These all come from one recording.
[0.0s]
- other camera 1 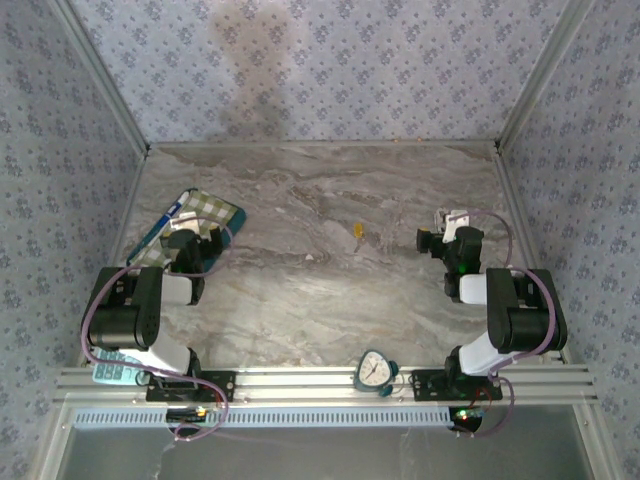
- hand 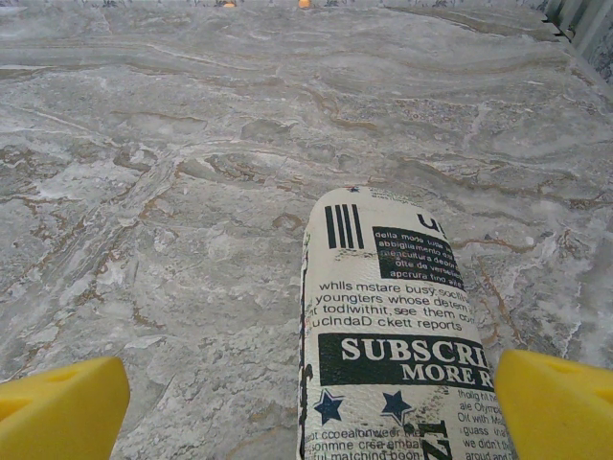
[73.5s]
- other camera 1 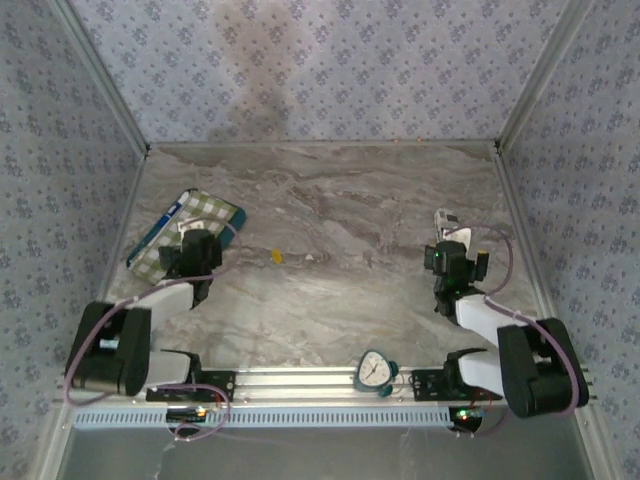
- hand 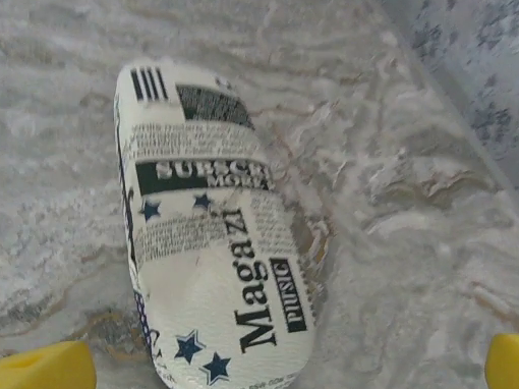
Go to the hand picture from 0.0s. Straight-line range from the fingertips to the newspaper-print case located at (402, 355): 3.5 cm.
